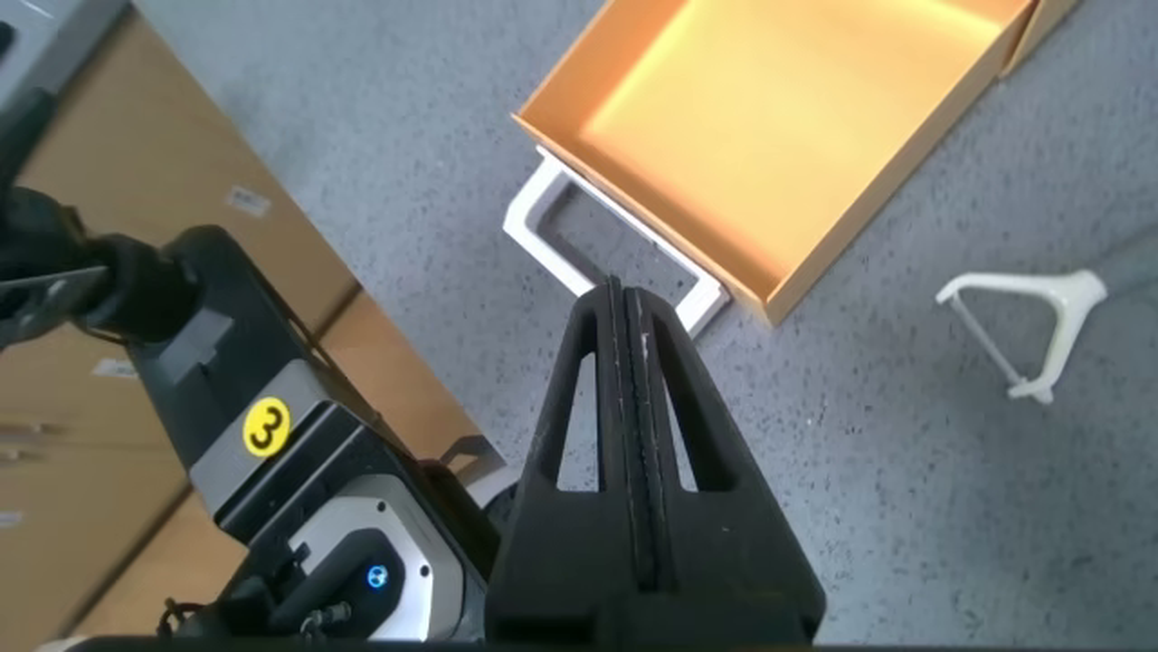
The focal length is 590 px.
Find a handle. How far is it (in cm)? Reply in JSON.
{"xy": [1128, 268], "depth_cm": 26.9}
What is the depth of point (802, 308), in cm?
33.1
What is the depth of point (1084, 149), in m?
0.295
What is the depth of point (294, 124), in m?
0.537
